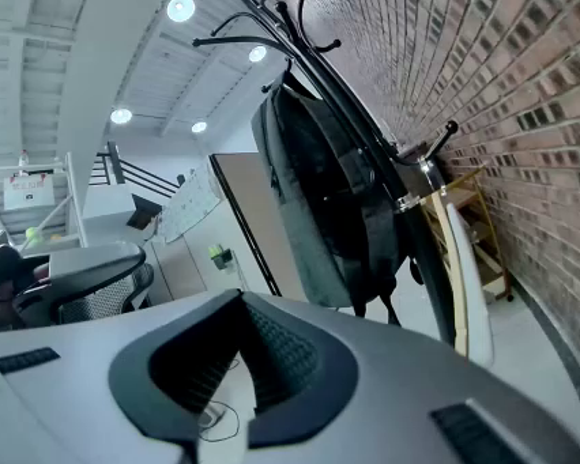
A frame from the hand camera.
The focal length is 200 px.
the bag at column 323, row 185 vs the surface at column 264, row 211, which is further away
Use a full sentence.
When the bag at column 323, row 185 and the surface at column 264, row 211 are compared by camera distance, the farther is the surface at column 264, row 211.
Who is nearer to the camera, the surface at column 365, row 161 or the surface at column 174, row 25? Use a full sentence.
In this photo, of the surface at column 365, row 161 and the surface at column 174, row 25, the one closer to the camera is the surface at column 365, row 161.
Okay, how far behind the surface at column 330, row 328 does the surface at column 97, row 204 sit? Use a full sentence.
The surface at column 97, row 204 is more remote from the camera than the surface at column 330, row 328 by 2.03 m.
Give the depth of the surface at column 244, row 60 relative to the camera. Use a full sentence.
The surface at column 244, row 60 has a depth from the camera of 3.62 m.
From this vantage point, how far off is the surface at column 140, row 155? Use a full sentence.
The camera sees the surface at column 140, row 155 at a depth of 3.34 m.
